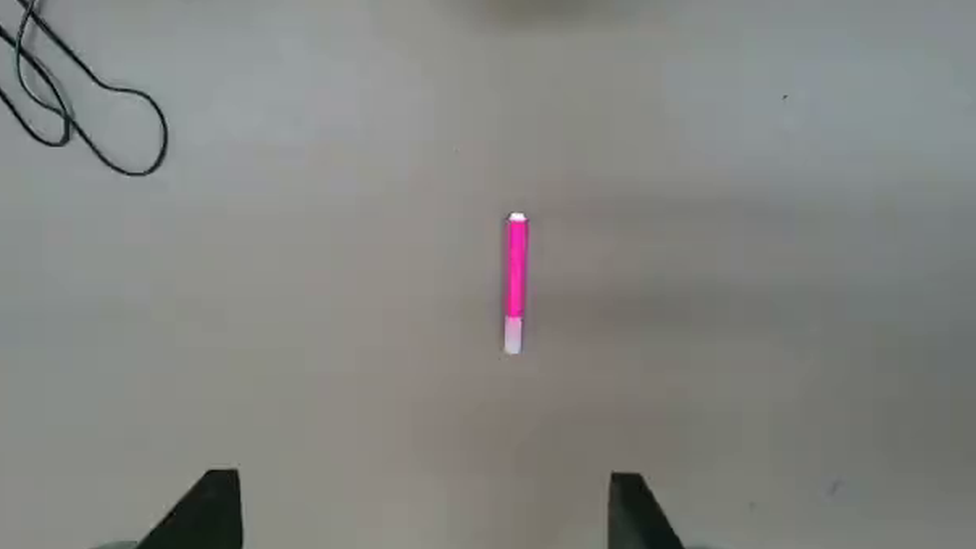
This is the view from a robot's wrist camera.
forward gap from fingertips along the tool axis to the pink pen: 433 mm
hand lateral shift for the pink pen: right 48 mm
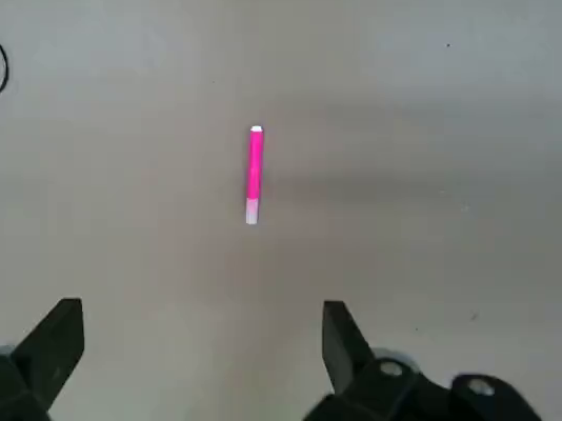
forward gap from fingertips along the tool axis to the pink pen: 390 mm
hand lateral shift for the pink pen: right 37 mm
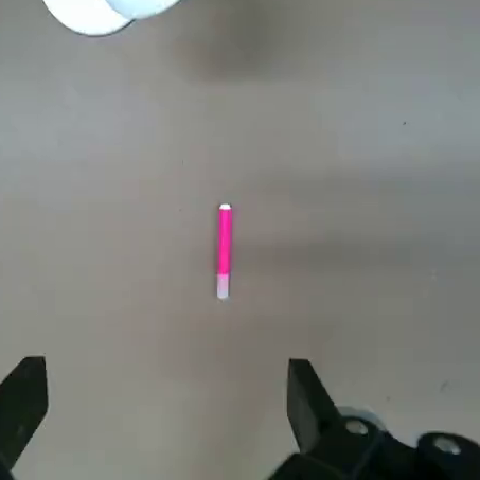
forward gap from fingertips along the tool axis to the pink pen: 413 mm
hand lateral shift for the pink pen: right 46 mm
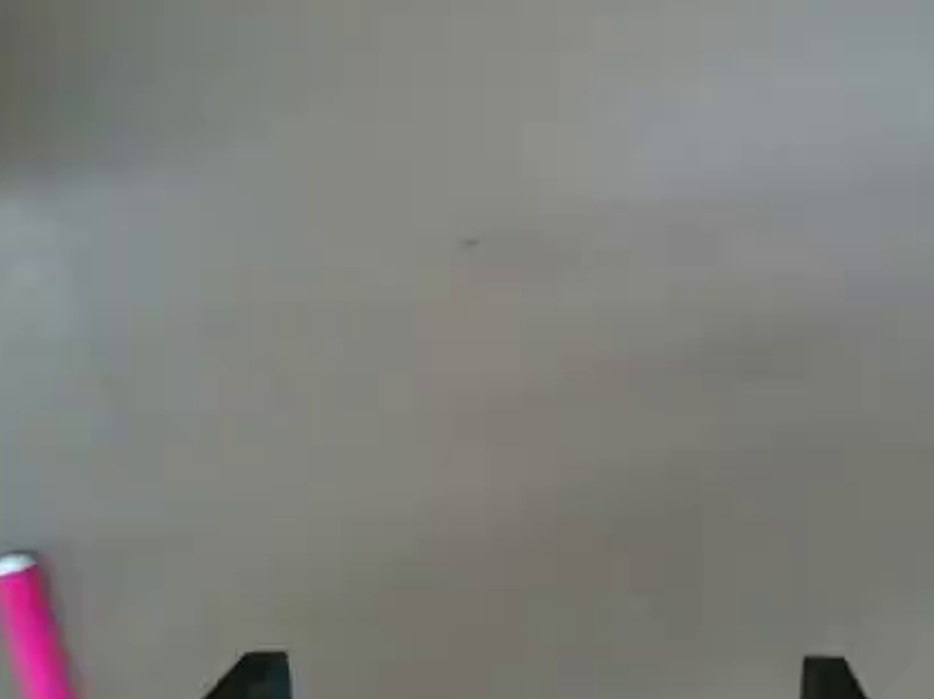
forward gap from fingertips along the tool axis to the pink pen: 235 mm
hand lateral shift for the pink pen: left 263 mm
